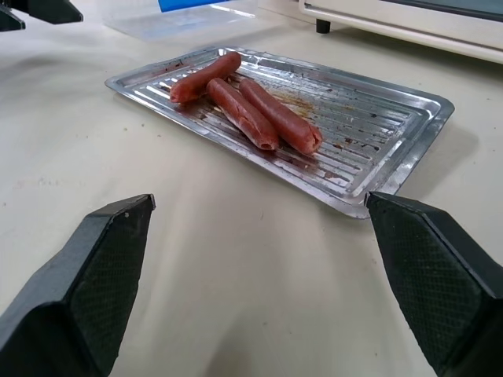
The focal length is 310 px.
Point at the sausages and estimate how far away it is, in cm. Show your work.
Pixel: (251, 109)
Opposite edges: (234, 124), (253, 105)
Size in the image = √((253 - 234)² + (124 - 105)²) = 27 px
Physical size ≈ 1.7 cm
Depth = focal length × physical size / size in the image = 310 × 1.7 / 27 = 19.5 cm
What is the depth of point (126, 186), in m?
0.166
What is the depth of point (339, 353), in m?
0.102
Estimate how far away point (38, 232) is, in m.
0.142
